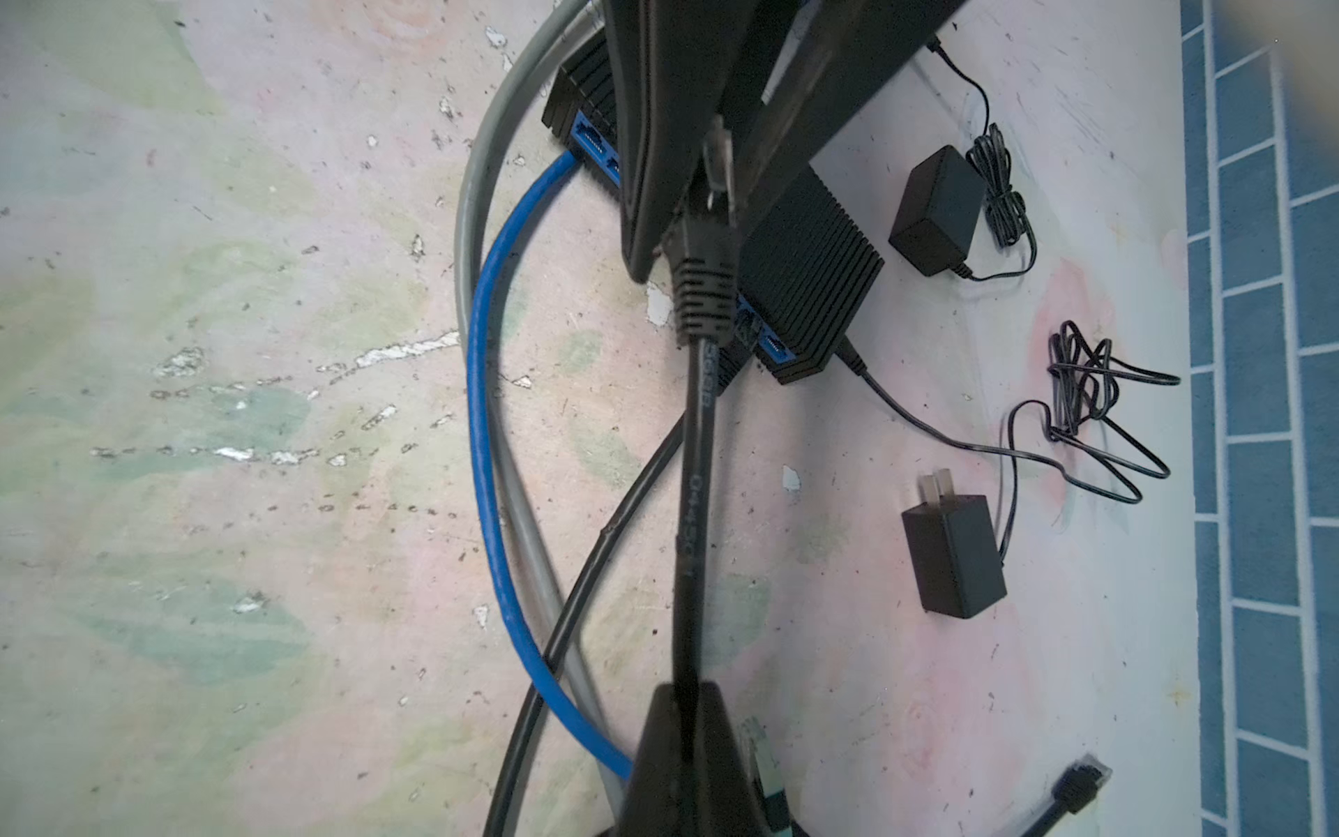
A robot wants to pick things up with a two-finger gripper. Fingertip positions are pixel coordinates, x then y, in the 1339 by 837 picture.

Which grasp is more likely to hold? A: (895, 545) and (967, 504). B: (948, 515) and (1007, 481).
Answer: A

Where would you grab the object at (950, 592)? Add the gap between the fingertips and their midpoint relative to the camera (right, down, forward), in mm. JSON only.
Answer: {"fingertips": [[948, 451], [953, 627]], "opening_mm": 87, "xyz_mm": [144, 50, 253]}

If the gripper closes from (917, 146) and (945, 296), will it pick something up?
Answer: Yes

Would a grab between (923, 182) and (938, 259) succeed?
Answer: No

